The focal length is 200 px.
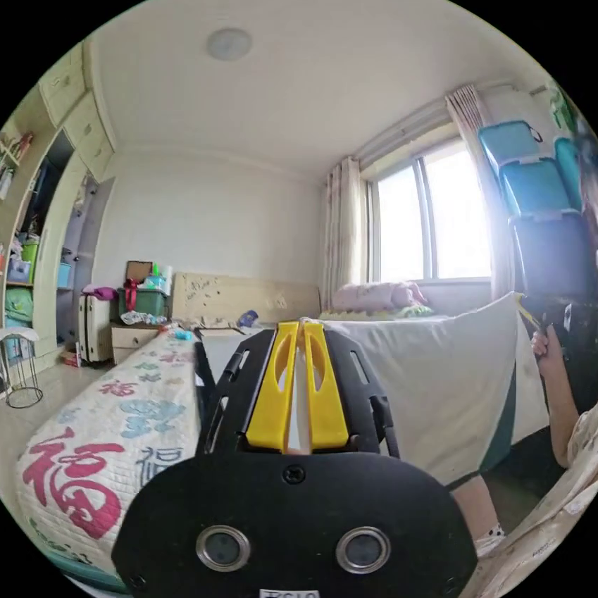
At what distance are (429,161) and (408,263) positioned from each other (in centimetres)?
245.2

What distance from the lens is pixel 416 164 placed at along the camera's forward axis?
3544 millimetres

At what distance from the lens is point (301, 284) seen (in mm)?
5597

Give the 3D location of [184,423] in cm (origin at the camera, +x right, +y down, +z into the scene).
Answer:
(-42.8, 45.0, 57.4)

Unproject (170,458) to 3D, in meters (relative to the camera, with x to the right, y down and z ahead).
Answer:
(-0.380, 0.452, 0.384)

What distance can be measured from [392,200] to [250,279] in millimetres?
4103

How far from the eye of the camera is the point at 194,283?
172.76 inches

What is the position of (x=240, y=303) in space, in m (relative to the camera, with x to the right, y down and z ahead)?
(-1.448, 0.093, 4.823)

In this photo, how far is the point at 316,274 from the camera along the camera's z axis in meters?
5.818

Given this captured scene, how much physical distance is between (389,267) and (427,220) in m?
1.376

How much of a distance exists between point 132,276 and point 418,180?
677.6cm

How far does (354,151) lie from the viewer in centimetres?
462.1

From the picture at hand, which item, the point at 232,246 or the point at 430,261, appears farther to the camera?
the point at 232,246

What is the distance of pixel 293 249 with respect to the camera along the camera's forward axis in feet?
18.119

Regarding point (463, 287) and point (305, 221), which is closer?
point (463, 287)

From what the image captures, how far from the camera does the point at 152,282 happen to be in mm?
3605

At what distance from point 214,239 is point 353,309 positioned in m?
3.707

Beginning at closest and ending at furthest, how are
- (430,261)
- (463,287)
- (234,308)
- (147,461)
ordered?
(147,461), (463,287), (430,261), (234,308)

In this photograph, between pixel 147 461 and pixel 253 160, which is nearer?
pixel 147 461

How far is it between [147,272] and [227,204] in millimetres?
2614

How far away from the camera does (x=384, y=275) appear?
4.457m

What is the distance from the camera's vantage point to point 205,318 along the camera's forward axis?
4067mm

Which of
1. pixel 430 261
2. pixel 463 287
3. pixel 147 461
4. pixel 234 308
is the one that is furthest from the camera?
pixel 234 308
